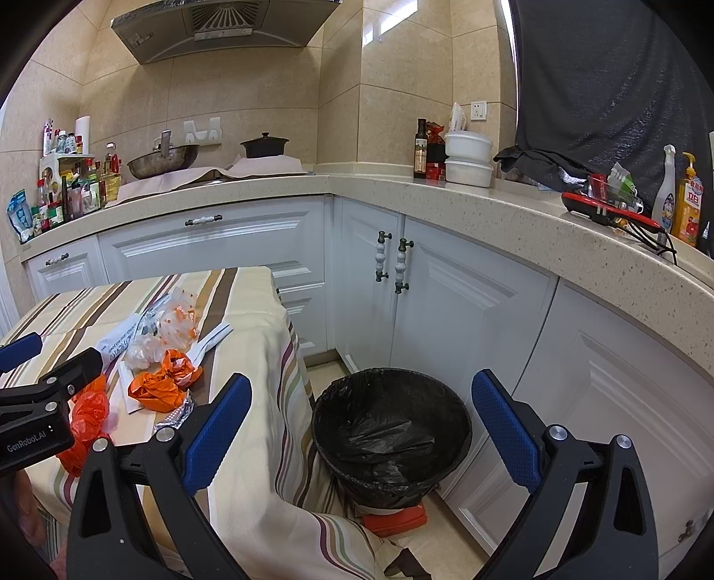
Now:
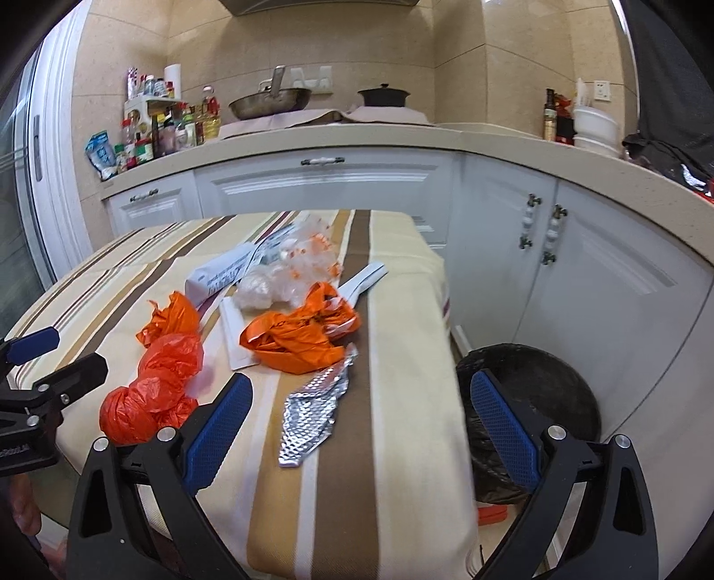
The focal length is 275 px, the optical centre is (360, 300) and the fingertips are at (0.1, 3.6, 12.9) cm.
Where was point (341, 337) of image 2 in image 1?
[189, 385]
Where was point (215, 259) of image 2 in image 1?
[114, 329]
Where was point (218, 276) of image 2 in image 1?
[116, 345]
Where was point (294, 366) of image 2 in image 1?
[162, 407]
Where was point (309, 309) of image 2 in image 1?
[164, 369]
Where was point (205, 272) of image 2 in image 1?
[106, 343]
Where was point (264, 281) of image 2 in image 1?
[141, 350]
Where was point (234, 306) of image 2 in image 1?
[127, 368]
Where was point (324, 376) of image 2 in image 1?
[176, 412]
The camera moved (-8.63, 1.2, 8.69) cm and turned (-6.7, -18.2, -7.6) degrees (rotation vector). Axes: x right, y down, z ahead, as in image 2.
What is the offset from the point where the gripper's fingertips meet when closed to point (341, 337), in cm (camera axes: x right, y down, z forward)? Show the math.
Same point in image 1: (189, 385)
Lens distortion: too large to triangulate
Depth ≈ 19.4 cm
Right of the camera = (x - centre x) * depth / focal length = (341 - 360) * 19.4 / 275 = -1.3 cm
Down from the camera = (y - centre y) * depth / focal length = (337 - 300) * 19.4 / 275 = 2.6 cm
From the fingertips = (right, down, depth) - fingertips = (-1.3, 2.6, 19.4) - (0.1, 3.6, 12.9) = (-1.4, -1.0, 6.5) cm
Is that point where the fingertips would close? no
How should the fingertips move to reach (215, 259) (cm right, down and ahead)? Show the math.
Same point in image 1: (114, 329)
Lens distortion: too large to triangulate
Depth ≈ 26.9 cm
Right of the camera ≈ -15.9 cm
Down from the camera ≈ -4.5 cm
From the fingertips = (right, down, depth) - fingertips = (-15.9, -4.5, 26.9) - (0.1, 3.6, 12.9) = (-16.0, -8.1, 14.0) cm
Is that point where the fingertips would close? no
